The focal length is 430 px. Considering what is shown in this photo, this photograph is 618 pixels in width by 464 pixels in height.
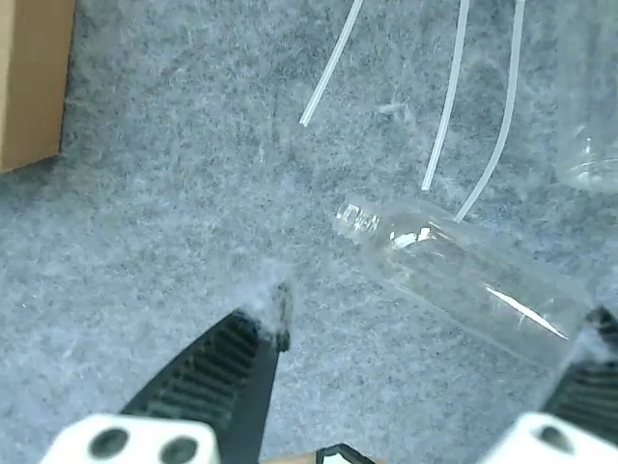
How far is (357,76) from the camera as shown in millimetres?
181

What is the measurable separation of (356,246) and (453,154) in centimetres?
6.0

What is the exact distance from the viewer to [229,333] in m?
0.107

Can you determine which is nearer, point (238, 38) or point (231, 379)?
point (231, 379)

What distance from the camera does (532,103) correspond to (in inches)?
7.15

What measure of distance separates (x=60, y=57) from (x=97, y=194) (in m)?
0.060

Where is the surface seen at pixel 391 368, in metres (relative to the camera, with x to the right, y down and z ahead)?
(0.044, 0.072, 0.230)

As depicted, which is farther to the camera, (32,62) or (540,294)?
(540,294)

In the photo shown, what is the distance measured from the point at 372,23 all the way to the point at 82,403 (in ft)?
0.806

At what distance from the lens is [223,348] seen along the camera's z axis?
0.337 feet

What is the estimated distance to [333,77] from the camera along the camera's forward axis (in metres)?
0.181

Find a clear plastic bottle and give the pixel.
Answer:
(454, 275)

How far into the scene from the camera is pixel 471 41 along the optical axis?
6.87 inches

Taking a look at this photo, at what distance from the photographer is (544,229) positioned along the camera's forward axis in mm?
200

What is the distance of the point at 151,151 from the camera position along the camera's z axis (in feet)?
0.640

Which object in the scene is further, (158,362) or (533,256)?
(158,362)

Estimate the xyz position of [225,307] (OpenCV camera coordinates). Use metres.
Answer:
(-0.042, 0.039, 0.221)

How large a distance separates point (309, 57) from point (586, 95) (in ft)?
0.377
